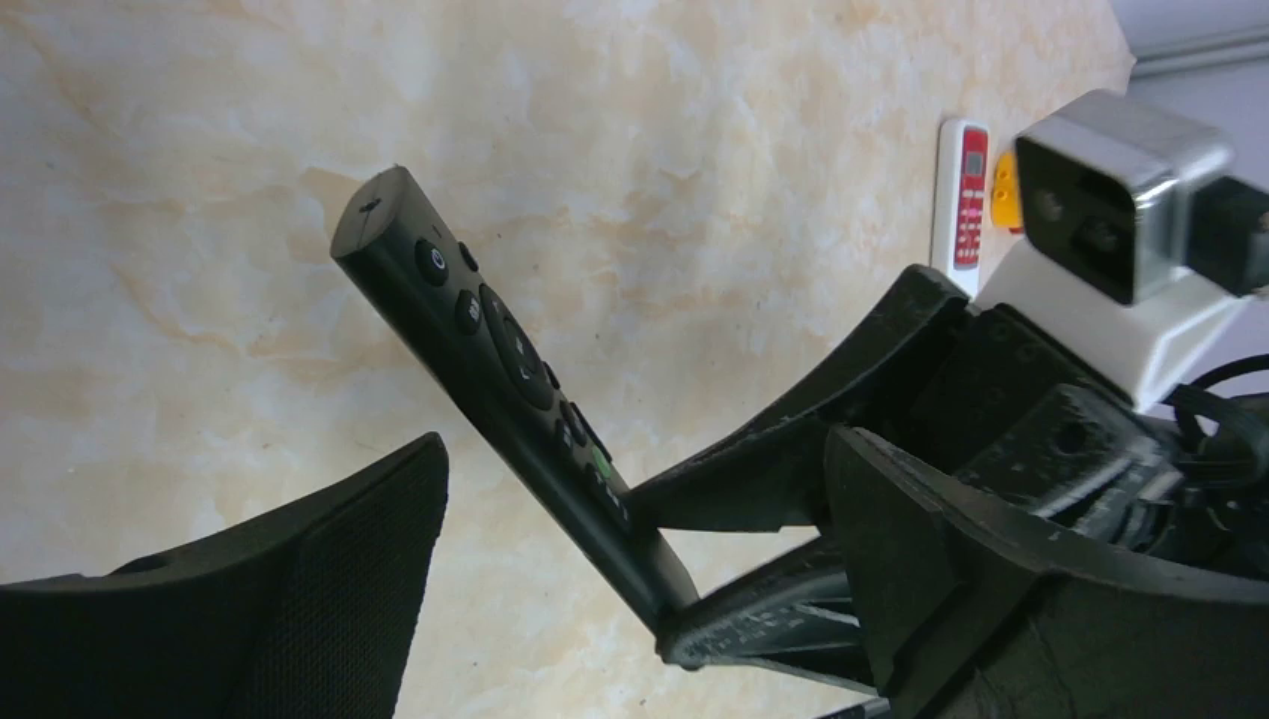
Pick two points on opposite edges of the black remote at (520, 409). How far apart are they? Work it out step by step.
Actual size ~ 12.7 cm
Edges: (354, 193), (675, 610)
Size in pixels = sqrt((675 - 354)**2 + (610 - 193)**2) = 526 px
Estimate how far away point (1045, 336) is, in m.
0.184
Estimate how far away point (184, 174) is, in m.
0.181
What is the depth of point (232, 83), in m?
0.186
